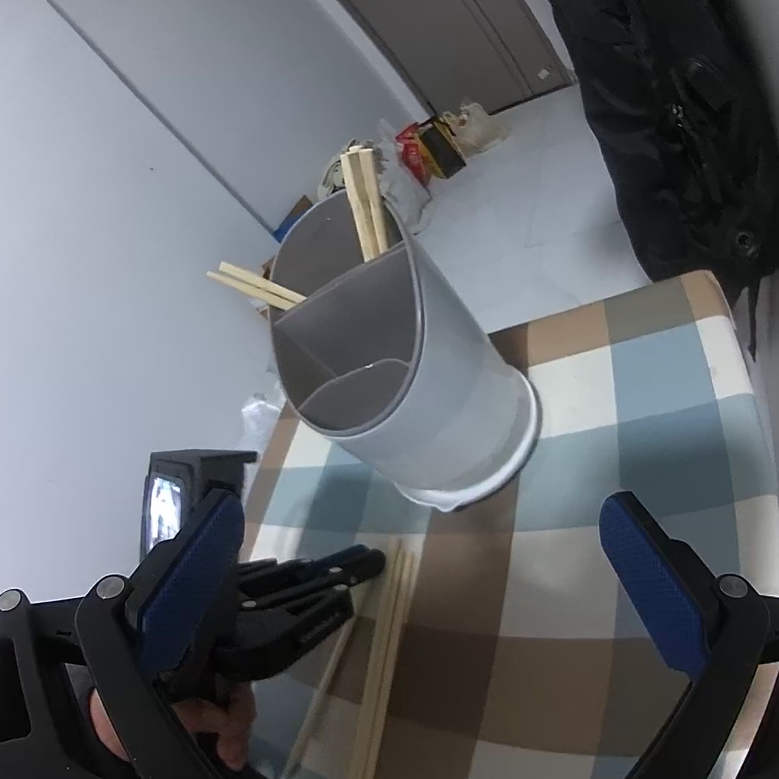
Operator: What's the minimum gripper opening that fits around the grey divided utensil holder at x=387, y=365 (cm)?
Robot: Looks like 10.7 cm.
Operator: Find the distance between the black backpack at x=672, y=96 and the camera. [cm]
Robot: About 21.1 cm.
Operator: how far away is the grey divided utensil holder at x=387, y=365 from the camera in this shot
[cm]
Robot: Looks like 21.1 cm.
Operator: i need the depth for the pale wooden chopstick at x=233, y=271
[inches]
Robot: The pale wooden chopstick at x=233, y=271 sits about 9.5 in away.
